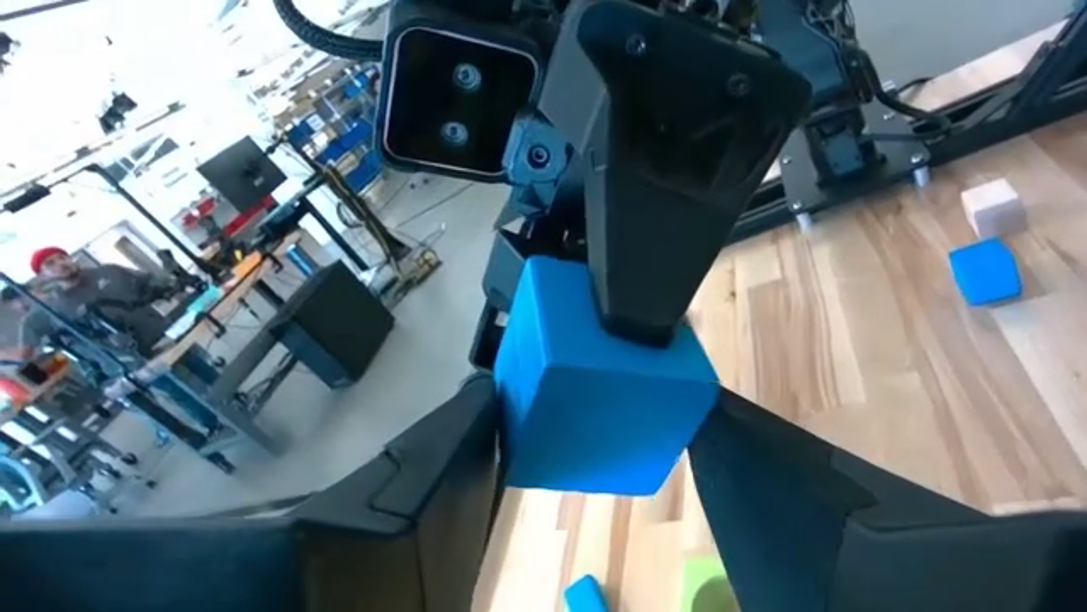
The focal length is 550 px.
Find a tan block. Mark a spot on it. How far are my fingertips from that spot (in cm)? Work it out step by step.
Where the fingertips would meet: at (598, 407), depth ≈ 11.0 cm
Tan block: at (994, 209), depth ≈ 40.4 cm
Forward = object depth - fingertip depth = 40.4 - 11.0 = 29.4 cm
Right of the fingertips ≈ 32.2 cm
Down from the fingertips ≈ -9.4 cm
Straight-line distance = √(forward² + right² + down²) = √(29.4² + 32.2² + (-9.4)²) = 44.6 cm
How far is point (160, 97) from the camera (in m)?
4.519
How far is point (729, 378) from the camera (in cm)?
47.0
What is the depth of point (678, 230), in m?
0.097
